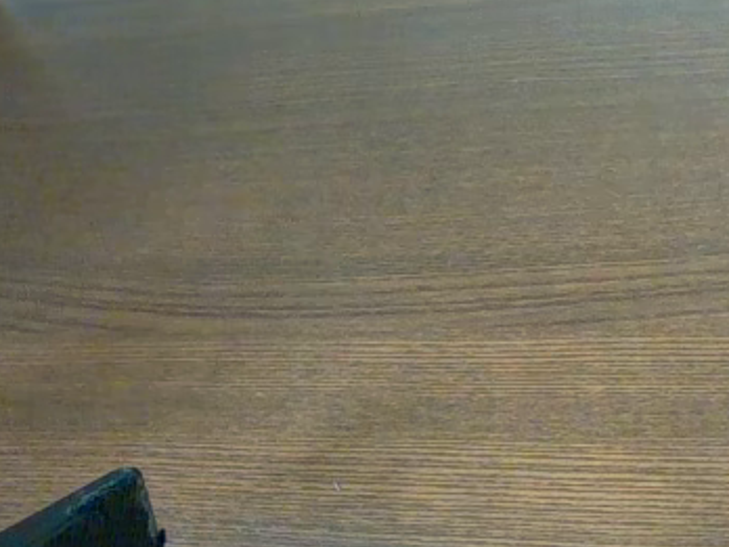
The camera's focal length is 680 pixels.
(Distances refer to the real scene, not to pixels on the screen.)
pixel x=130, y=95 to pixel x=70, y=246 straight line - 14.1cm
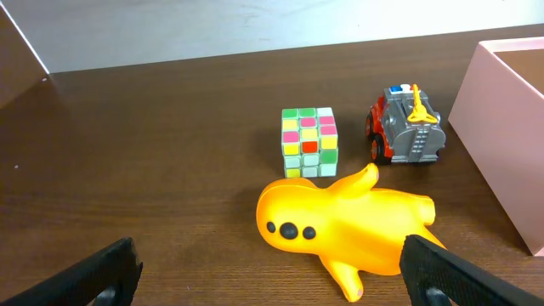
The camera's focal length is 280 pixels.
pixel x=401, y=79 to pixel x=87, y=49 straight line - 64.2cm
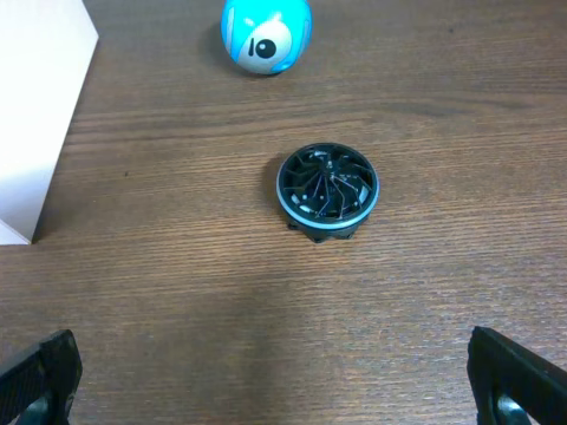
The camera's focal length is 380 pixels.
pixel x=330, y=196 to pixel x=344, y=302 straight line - 5.3cm
